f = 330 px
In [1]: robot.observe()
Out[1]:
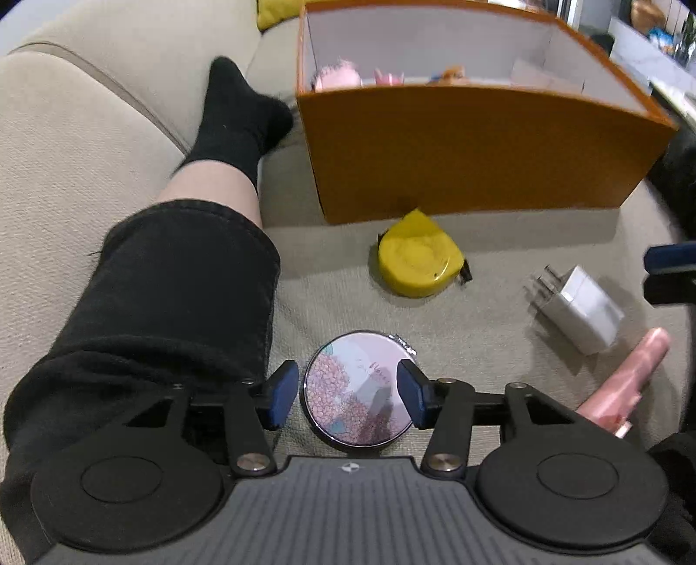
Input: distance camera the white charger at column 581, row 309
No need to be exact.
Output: 7in
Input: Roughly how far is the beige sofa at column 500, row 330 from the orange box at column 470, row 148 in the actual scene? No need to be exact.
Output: 5in
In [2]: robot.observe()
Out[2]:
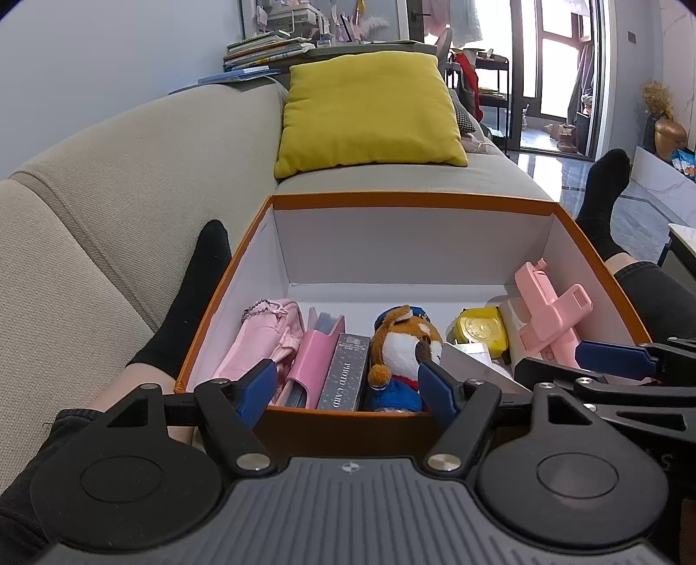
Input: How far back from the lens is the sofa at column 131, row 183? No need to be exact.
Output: 13in
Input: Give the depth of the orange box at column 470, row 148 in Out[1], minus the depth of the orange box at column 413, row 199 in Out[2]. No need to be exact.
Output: -5in
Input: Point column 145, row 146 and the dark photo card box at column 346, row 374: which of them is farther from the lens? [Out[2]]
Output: Point column 145, row 146
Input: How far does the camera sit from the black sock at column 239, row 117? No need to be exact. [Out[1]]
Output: 12in
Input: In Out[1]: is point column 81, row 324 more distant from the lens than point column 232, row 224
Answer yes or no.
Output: No
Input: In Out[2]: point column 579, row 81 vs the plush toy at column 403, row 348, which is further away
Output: Point column 579, row 81
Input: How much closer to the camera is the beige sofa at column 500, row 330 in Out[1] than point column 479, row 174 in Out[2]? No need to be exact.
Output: 18in
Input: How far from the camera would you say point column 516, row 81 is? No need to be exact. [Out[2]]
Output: 70in
